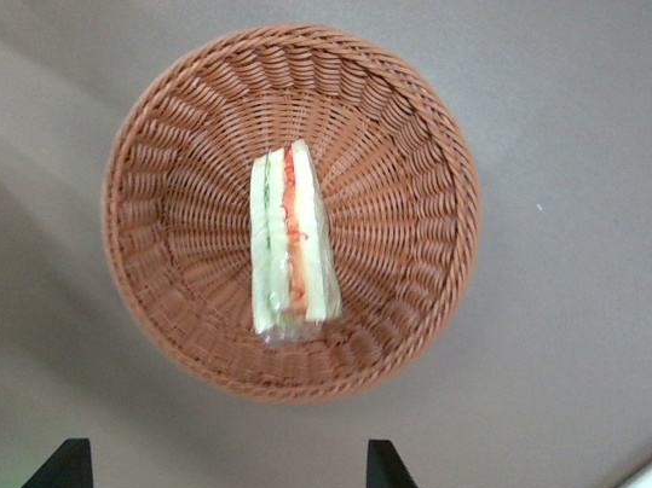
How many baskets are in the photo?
There is one basket.
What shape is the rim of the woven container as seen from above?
The rim is round.
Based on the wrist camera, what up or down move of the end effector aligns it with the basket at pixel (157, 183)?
A correction of 10.8 cm up.
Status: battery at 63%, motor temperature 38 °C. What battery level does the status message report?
The battery level is 63%.
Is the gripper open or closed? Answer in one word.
Open
